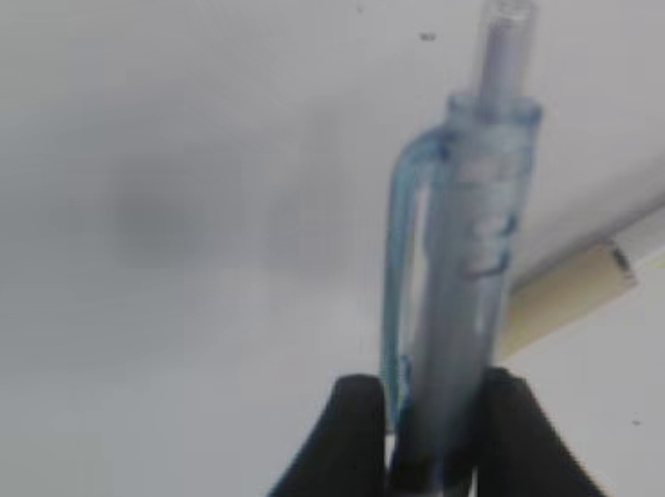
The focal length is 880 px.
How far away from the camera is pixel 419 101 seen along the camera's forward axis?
0.165 meters

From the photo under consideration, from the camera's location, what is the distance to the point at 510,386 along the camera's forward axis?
0.115 m

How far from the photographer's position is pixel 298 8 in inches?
6.11

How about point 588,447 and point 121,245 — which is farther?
point 588,447

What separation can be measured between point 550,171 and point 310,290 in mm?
54

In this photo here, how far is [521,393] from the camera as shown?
0.369ft

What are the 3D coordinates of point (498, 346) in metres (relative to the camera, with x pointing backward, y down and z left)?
(-0.178, 0.020, -0.034)

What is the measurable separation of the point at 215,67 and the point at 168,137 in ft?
0.052

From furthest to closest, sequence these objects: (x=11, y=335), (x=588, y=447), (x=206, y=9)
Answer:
(x=588, y=447), (x=11, y=335), (x=206, y=9)

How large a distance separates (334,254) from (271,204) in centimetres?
1.7

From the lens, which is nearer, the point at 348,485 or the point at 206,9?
the point at 348,485

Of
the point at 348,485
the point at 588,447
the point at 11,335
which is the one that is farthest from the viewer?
the point at 588,447

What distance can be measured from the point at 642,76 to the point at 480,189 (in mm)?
83

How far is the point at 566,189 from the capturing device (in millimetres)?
177

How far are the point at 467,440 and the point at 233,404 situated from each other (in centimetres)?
8.8

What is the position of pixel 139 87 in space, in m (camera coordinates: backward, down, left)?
(-0.159, -0.028, 0.034)

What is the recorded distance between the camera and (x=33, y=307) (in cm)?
17.7

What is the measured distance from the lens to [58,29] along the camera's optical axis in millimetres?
153

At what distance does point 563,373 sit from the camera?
0.198 m

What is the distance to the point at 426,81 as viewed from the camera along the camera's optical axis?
16.4 centimetres

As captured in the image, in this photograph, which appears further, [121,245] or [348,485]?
[121,245]

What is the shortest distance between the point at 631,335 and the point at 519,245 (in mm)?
38

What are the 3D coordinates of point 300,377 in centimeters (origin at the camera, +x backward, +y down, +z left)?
(-19.1, 2.7, 0.7)
